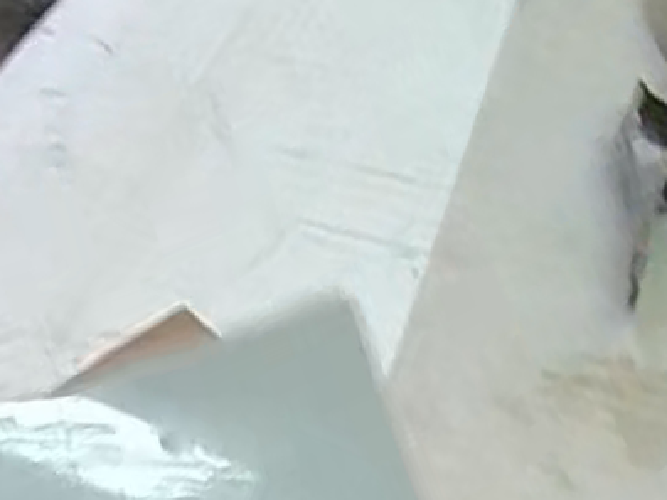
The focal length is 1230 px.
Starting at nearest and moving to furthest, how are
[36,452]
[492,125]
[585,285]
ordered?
[36,452] → [585,285] → [492,125]

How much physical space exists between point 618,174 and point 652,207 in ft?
0.099

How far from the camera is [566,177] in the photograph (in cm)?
70.4

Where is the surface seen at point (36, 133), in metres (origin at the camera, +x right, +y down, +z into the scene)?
(-0.173, -0.068, 0.724)

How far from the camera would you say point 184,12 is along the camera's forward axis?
2.681ft

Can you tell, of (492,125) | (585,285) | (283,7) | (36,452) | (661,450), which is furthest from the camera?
(283,7)

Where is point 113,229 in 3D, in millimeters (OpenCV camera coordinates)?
(-118, -11, 671)

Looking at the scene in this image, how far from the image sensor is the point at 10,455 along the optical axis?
283 millimetres

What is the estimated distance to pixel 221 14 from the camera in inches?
31.98

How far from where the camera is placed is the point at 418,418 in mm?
591

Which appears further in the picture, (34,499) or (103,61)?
(103,61)

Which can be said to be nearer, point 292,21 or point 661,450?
point 661,450

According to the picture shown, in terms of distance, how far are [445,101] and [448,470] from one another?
0.866ft

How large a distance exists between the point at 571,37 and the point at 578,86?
0.061m

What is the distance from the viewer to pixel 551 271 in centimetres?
65.8

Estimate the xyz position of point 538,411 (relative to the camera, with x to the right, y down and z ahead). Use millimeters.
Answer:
(99, 78, 597)

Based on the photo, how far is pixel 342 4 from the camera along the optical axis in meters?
0.831

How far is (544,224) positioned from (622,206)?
46 mm

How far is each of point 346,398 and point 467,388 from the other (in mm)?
299

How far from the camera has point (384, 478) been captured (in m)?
0.315

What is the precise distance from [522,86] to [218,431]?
514 mm

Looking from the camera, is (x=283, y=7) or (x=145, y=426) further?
(x=283, y=7)

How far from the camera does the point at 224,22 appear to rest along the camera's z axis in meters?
0.806
